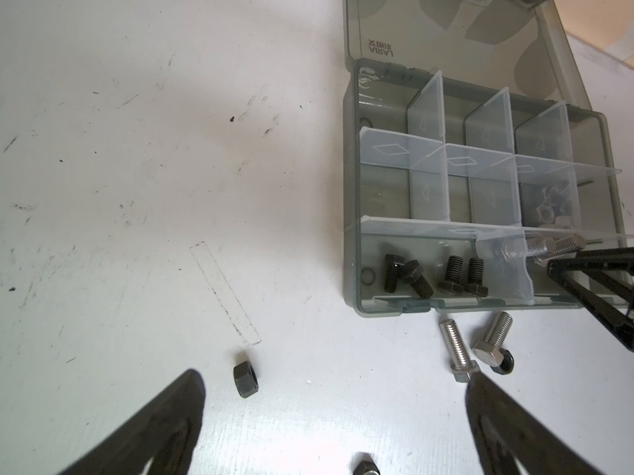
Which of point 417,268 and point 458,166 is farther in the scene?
point 458,166

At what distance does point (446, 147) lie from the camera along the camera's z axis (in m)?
0.217

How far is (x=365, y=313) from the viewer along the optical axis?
0.628ft

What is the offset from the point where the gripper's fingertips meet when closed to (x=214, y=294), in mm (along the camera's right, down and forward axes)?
(-88, -7, 124)

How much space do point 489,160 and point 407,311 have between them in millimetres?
155

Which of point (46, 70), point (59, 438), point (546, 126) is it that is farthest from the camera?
point (546, 126)

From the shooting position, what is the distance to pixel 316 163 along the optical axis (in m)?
0.253

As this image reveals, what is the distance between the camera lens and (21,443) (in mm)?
185

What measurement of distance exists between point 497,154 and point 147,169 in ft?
0.970

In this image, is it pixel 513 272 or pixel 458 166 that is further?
pixel 458 166

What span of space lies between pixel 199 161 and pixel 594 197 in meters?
0.406

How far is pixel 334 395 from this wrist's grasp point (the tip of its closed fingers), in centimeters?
15.0

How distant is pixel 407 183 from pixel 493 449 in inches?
8.80

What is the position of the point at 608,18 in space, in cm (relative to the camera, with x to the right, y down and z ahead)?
(42.5, -30.0, 35.4)

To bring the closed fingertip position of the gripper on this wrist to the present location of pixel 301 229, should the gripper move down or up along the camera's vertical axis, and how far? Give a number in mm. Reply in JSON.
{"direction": "up", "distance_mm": 57}

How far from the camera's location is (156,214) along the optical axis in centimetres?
21.9

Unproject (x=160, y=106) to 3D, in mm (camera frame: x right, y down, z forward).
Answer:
(-130, -103, 232)

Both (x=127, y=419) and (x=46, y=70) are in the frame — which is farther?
(x=46, y=70)

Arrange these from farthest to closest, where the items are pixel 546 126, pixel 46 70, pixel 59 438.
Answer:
1. pixel 546 126
2. pixel 46 70
3. pixel 59 438

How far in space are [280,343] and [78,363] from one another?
137 millimetres

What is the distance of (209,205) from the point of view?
0.228 m

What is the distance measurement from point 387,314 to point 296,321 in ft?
0.256

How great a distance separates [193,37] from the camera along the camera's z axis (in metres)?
0.247

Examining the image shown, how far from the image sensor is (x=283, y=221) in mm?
238

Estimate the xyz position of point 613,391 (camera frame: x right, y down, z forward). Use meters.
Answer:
(0.342, 0.166, 0.281)

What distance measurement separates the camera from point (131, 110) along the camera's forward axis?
0.227 meters

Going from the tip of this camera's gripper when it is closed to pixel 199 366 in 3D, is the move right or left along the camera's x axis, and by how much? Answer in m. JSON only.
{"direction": "left", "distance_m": 0.095}
